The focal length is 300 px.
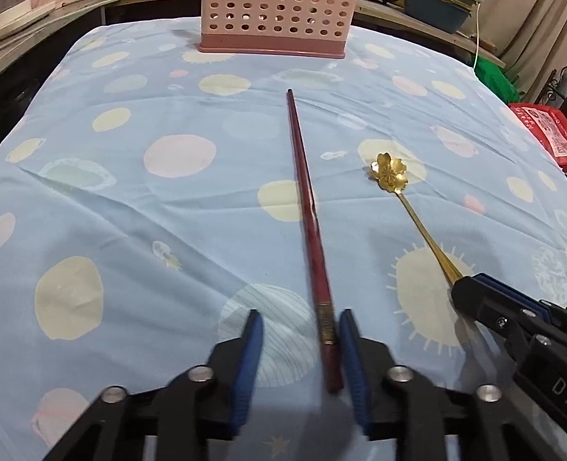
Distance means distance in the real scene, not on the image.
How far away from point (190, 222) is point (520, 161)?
339 millimetres

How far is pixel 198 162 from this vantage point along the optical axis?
0.18 m

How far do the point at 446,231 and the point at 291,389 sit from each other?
136 millimetres

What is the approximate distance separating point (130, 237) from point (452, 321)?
0.17m

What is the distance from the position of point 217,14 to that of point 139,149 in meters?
0.21

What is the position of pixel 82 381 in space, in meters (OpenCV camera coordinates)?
(-0.089, 0.064, 0.096)

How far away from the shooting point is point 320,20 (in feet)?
0.95

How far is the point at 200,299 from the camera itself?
5.05 inches

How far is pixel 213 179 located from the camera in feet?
0.57

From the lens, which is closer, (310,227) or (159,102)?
(310,227)

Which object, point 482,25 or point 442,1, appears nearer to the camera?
point 442,1

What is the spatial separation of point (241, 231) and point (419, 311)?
0.328 ft

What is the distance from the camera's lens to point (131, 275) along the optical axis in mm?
130

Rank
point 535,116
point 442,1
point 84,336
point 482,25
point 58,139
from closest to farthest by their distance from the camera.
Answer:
point 84,336 → point 58,139 → point 442,1 → point 535,116 → point 482,25

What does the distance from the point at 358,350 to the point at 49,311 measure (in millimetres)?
143

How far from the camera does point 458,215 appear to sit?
0.18 m

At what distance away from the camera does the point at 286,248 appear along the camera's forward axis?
150 mm

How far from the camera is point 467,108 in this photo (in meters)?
0.30

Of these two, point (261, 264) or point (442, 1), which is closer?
point (261, 264)

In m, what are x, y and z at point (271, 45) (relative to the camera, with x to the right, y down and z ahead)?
(-0.017, -0.221, 0.308)

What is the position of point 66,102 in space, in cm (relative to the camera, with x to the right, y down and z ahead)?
(-22.2, -13.0, 22.3)

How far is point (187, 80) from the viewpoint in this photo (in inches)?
9.91

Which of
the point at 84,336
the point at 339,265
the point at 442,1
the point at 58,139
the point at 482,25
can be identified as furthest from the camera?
the point at 482,25
